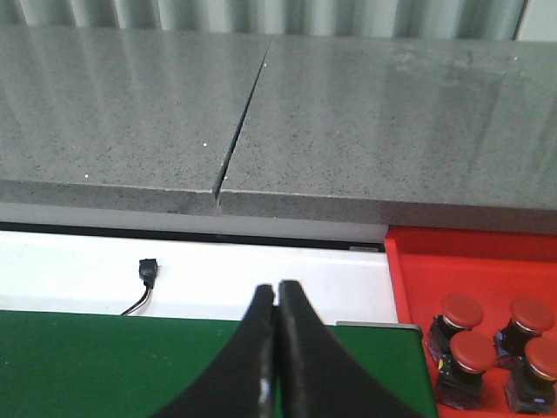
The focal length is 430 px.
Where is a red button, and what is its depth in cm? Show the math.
Position in the image: (461, 309)
Opposite edges: (442, 310), (482, 310)
Span in the image = 482 − 442 = 40 px
True span ≈ 3.6 cm
Distance from the camera = focal length × true span ÷ span in the image = 430 × 3.6 ÷ 40 = 38.7 cm
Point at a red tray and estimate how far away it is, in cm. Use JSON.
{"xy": [496, 267], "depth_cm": 54.4}
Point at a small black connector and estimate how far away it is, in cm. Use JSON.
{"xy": [148, 266], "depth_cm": 53.4}
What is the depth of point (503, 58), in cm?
88.7
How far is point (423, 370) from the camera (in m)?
0.364
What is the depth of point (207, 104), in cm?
71.6
